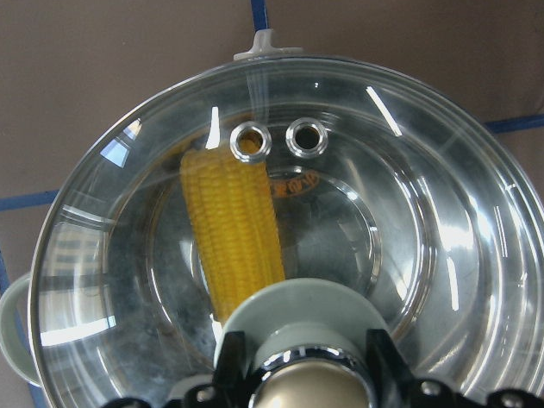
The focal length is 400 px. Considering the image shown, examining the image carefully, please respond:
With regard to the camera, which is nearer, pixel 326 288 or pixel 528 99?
pixel 326 288

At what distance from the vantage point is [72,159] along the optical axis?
1.021 ft

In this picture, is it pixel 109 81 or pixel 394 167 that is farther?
pixel 109 81

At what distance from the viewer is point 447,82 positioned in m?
0.303

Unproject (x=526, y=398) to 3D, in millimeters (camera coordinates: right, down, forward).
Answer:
(66, 51, 102)

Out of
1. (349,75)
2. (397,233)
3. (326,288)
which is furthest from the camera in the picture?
(397,233)

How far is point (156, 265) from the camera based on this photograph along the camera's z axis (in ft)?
0.835

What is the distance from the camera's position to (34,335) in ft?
0.612

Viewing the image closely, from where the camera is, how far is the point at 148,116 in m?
0.181

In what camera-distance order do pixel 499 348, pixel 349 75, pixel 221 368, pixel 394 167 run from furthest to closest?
pixel 394 167, pixel 499 348, pixel 349 75, pixel 221 368

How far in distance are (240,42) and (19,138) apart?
18.4 cm

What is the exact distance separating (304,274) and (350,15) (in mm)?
195

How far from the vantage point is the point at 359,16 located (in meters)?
0.293

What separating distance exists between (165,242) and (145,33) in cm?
15.8

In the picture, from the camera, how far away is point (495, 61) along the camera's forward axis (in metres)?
0.300

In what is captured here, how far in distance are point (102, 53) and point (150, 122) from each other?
153 mm

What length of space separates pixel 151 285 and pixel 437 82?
0.254 m

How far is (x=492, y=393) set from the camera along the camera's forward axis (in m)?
0.106

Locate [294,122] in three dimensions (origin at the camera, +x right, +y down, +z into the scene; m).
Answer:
(0.012, -0.045, 0.219)

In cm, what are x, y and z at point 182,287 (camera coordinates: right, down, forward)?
(-6.0, 5.6, 26.8)

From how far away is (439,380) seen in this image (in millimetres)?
111

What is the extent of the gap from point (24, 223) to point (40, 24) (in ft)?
0.501
